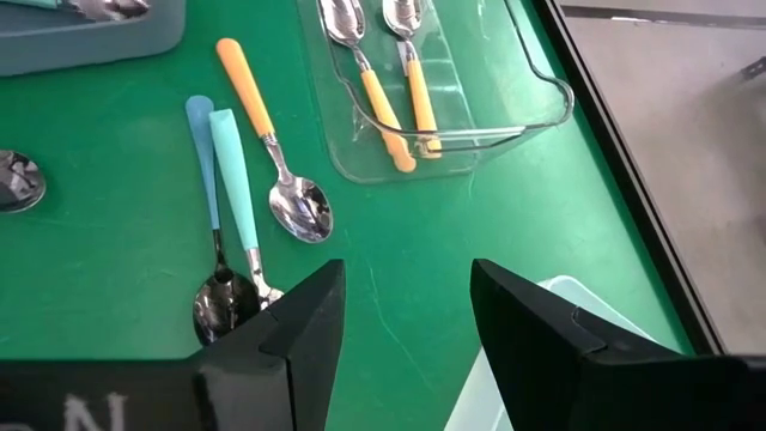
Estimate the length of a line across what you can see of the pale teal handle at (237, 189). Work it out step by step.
Actual size ≈ 10.8 cm
Opposite edges: (219, 110), (251, 248)
Size in the image = √((251 − 219)² + (248 − 110)²) = 142 px
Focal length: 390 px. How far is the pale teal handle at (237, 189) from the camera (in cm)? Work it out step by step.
Distance = focal length × actual size ÷ size in the image = 390 × 10.8 ÷ 142 = 29.7 cm
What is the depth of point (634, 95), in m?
1.888
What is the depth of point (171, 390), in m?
0.034
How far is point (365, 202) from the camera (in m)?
0.322
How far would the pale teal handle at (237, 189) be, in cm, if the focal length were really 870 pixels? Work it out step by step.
Distance = focal length × actual size ÷ size in the image = 870 × 10.8 ÷ 142 = 66.2 cm
